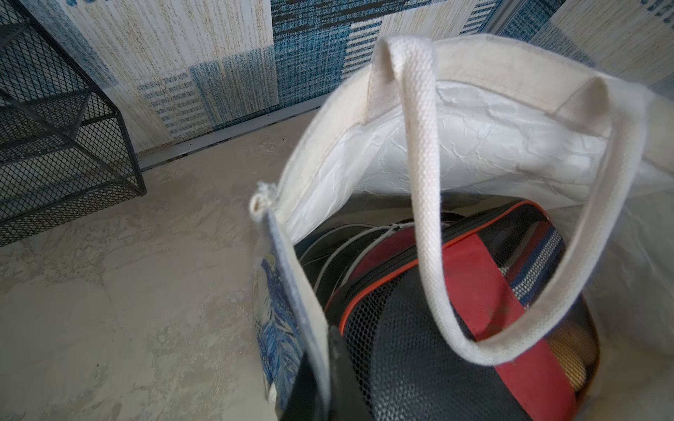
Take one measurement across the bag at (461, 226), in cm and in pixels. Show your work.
Real span: about 18.6 cm
Opposite edges: (461, 37), (461, 358)
Span in the image = 358 - 37 = 321 px
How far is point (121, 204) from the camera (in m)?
0.35
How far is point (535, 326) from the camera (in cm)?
16.6
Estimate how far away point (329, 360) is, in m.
0.07
